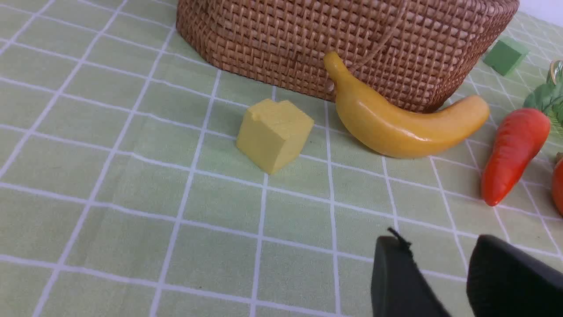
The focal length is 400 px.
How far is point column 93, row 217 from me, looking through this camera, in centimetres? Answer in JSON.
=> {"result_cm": 20}
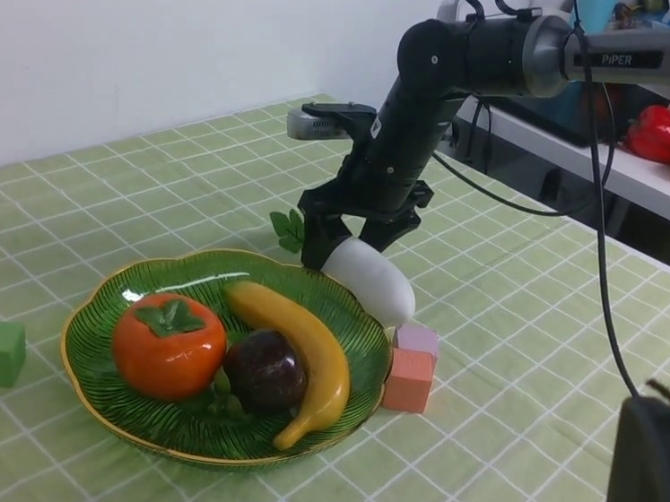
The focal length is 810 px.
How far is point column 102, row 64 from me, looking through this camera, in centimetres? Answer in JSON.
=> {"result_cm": 87}
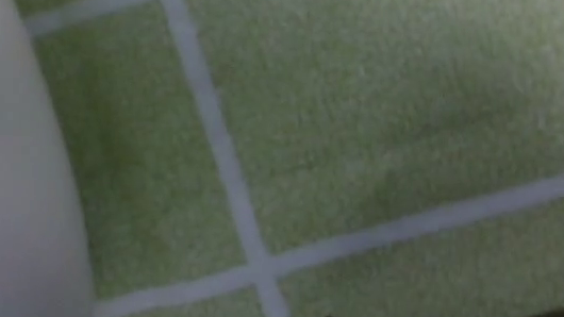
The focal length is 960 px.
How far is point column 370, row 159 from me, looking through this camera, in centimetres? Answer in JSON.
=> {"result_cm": 13}
